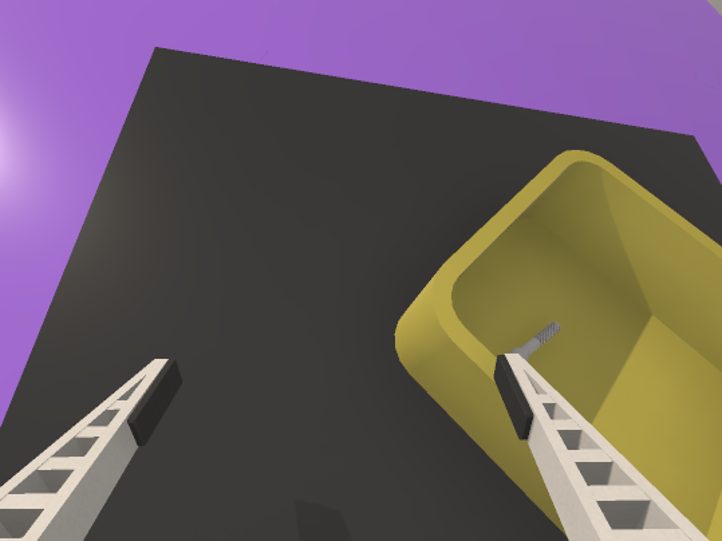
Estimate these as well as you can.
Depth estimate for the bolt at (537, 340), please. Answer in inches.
6.7

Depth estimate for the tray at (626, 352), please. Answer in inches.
7.2

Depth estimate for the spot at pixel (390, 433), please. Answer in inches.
5.9

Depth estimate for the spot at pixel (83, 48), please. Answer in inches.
8.3

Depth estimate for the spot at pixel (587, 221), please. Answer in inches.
7.5

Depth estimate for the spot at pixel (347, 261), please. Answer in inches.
7.1

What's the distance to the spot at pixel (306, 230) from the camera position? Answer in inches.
7.3

